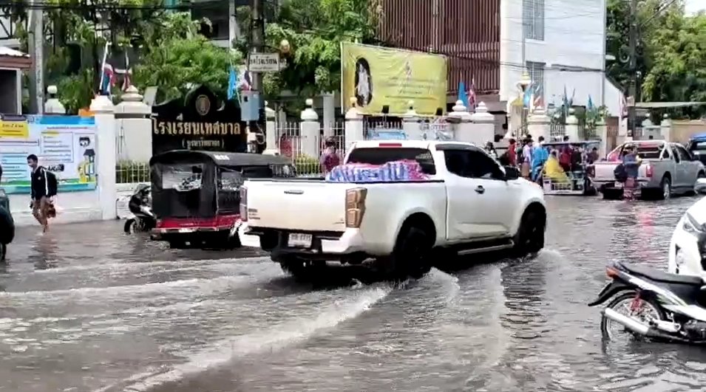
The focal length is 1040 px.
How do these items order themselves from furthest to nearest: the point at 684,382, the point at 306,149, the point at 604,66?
the point at 604,66 > the point at 306,149 > the point at 684,382

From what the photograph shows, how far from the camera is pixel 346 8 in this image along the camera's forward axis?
41281 millimetres

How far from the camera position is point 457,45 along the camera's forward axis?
44.2 meters

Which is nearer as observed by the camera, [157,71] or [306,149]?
[306,149]

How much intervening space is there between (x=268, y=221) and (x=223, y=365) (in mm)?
4597

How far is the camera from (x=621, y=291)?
9.20 m

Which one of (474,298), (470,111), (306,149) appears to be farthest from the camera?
(470,111)

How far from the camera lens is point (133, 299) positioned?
38.5ft

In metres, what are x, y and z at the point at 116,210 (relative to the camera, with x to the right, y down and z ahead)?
(-5.36, 0.32, 23.45)

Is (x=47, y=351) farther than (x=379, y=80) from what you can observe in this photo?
No

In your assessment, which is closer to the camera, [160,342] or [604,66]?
[160,342]

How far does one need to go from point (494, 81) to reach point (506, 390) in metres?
36.4

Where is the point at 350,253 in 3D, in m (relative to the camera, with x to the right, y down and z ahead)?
(-0.04, 0.69, 12.36)

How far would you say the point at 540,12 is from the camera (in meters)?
44.5

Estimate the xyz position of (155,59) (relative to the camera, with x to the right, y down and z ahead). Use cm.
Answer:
(-718, -497, 3766)

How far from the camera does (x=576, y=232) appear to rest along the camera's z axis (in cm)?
1933

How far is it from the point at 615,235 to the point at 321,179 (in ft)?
24.6

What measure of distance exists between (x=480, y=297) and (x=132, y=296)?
400 cm

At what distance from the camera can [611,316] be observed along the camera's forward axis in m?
9.06

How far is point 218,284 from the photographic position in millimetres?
12875

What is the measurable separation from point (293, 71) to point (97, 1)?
11.0 m

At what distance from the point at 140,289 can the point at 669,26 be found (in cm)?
5321

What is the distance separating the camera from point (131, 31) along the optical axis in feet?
109
